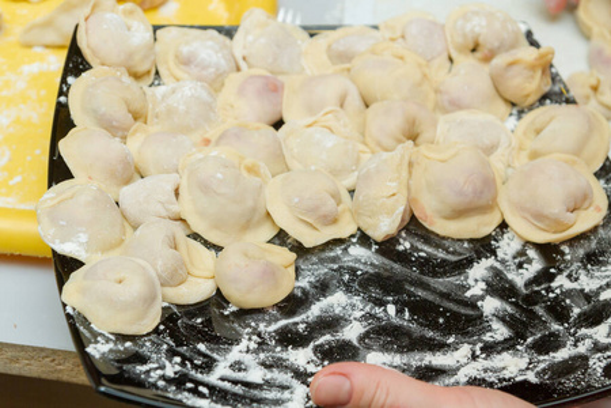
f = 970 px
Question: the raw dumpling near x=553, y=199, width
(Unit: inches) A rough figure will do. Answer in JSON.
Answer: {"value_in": 2}

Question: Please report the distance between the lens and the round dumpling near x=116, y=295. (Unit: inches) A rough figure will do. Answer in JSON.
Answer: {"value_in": 15}

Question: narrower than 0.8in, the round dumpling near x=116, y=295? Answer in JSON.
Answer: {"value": false}

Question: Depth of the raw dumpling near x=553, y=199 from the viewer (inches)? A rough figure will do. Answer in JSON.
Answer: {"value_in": 18}

